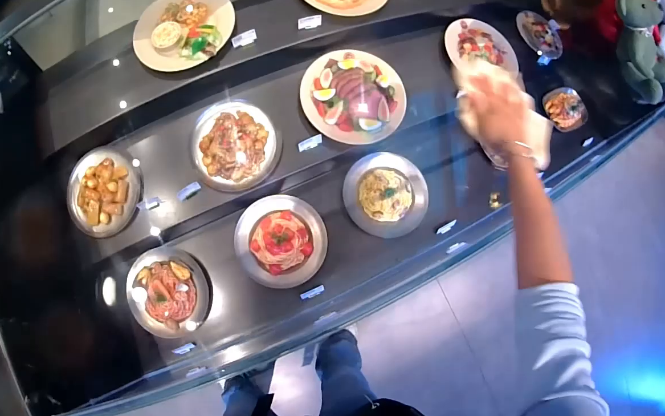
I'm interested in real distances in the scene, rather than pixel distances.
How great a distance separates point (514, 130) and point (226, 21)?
70.2cm

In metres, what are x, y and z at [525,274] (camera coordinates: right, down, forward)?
(0.214, 0.076, 0.343)

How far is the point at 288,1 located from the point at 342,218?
590mm

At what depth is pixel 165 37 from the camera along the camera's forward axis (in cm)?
69.7

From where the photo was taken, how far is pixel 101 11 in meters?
3.29

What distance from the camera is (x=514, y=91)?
48.9cm

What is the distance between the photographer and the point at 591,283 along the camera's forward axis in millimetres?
1256

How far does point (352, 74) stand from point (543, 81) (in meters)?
0.77

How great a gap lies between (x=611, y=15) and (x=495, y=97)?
22.29 inches

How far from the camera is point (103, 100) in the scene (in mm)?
1086

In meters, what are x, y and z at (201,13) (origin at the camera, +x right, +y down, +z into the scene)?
(-0.328, -0.472, 0.721)

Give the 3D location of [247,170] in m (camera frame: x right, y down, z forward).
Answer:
(-0.201, -0.088, 0.806)

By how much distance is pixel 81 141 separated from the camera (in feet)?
2.97

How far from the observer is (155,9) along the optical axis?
0.72 metres

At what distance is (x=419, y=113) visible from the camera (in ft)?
6.81

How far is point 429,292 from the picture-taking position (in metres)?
1.40
